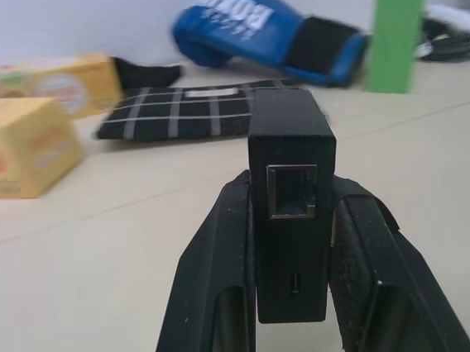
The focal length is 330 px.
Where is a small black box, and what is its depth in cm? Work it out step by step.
Position in the image: (290, 205)
Endpoints: (252, 206), (332, 206)
Span in pixels = 332 − 252 = 80 px
True span ≈ 1.9 cm
Depth = focal length × true span / span in pixels = 330 × 1.9 / 80 = 7.8 cm
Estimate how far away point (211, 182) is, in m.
0.249
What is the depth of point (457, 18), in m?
0.496
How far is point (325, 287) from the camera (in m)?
0.084
